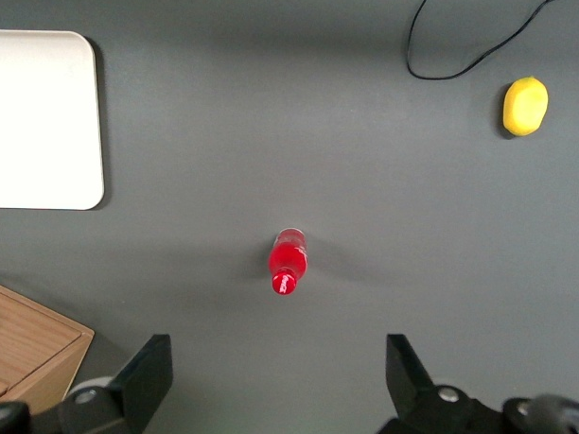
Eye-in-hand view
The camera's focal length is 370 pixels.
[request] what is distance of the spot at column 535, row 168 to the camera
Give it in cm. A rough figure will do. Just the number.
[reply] 57
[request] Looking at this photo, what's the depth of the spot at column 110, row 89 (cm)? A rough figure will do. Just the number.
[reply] 57
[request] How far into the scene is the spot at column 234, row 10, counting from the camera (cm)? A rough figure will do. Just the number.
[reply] 54
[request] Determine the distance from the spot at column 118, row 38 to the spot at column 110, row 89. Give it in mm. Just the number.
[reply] 77
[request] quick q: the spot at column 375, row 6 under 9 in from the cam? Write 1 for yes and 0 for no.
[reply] 0
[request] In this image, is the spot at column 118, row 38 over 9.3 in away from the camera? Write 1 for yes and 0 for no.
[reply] 1
